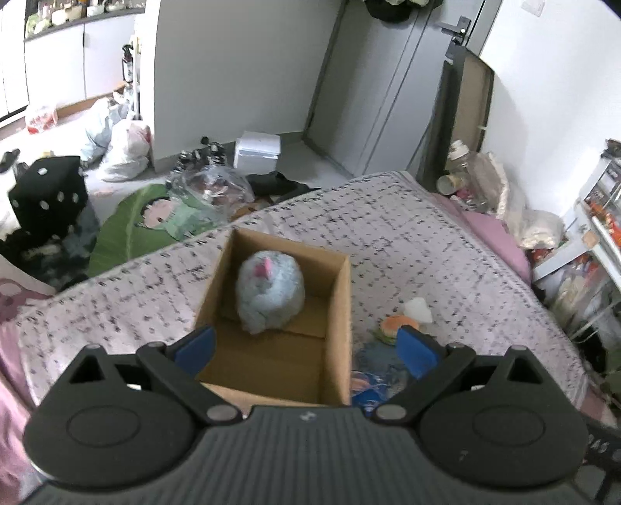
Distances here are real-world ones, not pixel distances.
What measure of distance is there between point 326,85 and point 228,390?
1.611m

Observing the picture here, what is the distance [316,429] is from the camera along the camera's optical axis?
54 millimetres

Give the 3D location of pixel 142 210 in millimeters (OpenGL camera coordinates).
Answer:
(-670, 198, -1037)

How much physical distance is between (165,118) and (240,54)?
44.0cm

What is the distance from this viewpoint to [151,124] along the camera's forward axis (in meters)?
1.058

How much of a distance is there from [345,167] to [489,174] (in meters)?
0.934

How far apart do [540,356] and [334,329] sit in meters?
0.474

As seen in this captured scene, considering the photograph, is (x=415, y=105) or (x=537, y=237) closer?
(x=537, y=237)

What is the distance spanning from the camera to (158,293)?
1.188 ft

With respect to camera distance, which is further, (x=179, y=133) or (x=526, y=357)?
(x=179, y=133)

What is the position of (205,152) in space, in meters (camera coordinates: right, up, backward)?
(-0.467, 0.494, -1.218)

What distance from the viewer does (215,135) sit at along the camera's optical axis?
130.4 centimetres

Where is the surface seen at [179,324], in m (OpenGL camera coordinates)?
(-0.167, -0.086, -0.347)

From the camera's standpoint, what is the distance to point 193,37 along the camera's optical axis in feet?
2.771

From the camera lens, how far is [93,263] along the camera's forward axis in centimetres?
82.3

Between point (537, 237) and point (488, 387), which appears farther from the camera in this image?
point (537, 237)

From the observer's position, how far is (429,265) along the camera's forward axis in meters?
0.525

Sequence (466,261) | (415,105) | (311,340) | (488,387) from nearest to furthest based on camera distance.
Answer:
1. (488,387)
2. (311,340)
3. (466,261)
4. (415,105)

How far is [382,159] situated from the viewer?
1.344 meters

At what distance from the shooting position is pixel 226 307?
1.213 ft

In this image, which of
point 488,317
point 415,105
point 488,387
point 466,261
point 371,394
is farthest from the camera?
point 415,105

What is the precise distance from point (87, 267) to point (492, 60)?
1674mm

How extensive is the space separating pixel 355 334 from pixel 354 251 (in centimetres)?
16.3
